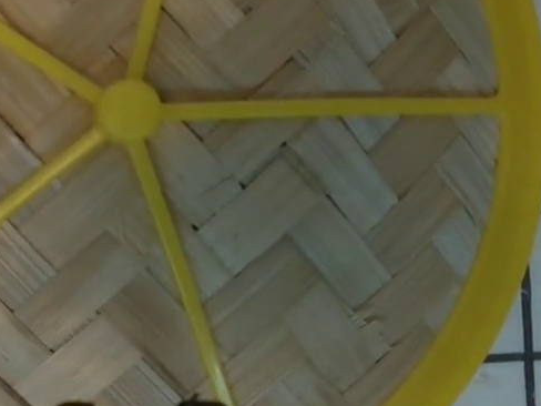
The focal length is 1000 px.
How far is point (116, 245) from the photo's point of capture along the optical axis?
0.722ft

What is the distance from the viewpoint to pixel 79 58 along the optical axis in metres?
0.217

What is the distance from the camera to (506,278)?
0.849 feet

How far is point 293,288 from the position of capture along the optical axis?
235mm

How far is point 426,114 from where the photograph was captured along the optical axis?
24.7 centimetres

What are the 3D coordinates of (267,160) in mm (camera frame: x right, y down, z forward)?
(-1, -10, 229)

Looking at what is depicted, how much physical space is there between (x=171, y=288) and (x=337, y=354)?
0.147 ft

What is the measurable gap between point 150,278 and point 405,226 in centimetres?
6.3

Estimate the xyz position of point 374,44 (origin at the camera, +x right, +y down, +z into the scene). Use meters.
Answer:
(0.024, -0.037, 0.240)

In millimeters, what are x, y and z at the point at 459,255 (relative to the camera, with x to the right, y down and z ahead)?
(45, 13, 253)

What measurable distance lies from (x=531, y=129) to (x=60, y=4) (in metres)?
0.120

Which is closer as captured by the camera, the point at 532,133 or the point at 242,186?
the point at 242,186

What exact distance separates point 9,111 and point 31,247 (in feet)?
0.100

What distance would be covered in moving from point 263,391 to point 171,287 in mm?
34

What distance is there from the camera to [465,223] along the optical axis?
0.252 m

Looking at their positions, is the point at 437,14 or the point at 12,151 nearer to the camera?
the point at 12,151

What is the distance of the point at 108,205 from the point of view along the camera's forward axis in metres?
0.218

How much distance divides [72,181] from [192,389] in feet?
0.185

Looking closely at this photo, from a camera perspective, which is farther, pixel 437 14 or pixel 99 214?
pixel 437 14

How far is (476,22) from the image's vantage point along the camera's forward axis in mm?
255

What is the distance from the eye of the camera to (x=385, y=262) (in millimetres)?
243
